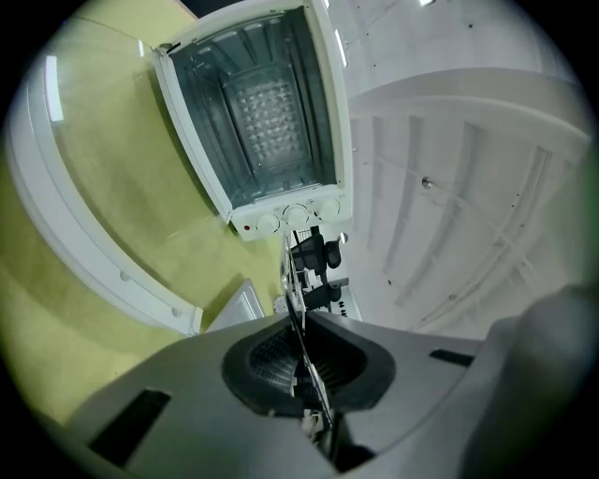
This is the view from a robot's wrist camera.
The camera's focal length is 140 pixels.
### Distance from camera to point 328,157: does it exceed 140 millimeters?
yes

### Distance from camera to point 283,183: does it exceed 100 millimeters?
yes

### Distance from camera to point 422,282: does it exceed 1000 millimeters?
yes

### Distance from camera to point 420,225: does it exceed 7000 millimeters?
no

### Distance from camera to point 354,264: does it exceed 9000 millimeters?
no

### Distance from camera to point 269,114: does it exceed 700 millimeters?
no

